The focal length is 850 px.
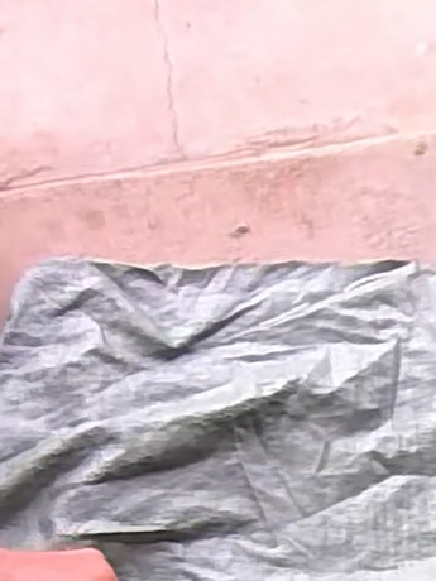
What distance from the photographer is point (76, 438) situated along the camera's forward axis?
0.892m

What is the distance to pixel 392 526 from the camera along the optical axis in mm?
876

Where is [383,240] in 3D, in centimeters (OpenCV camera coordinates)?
(22.2, -6.3, 118.6)

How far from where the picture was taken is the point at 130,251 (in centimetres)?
112.7

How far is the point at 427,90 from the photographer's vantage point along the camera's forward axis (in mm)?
1498

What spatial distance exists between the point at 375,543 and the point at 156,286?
1.377ft

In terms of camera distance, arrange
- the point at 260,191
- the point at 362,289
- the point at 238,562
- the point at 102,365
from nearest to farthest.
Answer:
the point at 238,562 < the point at 102,365 < the point at 362,289 < the point at 260,191

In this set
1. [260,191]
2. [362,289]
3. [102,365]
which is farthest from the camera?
[260,191]

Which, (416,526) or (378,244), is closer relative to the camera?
(416,526)

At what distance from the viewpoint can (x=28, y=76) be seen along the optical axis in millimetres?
1502

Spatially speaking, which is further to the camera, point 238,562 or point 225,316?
point 225,316

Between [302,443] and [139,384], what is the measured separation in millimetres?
198

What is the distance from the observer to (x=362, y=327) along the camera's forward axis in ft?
3.418

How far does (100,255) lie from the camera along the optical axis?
109.9 cm

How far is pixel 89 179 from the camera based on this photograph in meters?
1.251

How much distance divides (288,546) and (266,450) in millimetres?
113

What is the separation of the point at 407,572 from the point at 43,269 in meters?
0.563

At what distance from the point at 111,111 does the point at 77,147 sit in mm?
183

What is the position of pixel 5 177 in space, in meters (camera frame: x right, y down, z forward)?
(-0.307, -0.159, 1.266)

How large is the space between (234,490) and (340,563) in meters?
0.134

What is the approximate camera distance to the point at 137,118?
4.805 feet

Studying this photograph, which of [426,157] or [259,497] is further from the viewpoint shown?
[426,157]

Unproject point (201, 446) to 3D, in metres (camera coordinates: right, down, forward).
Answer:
(-0.017, 0.167, 0.900)
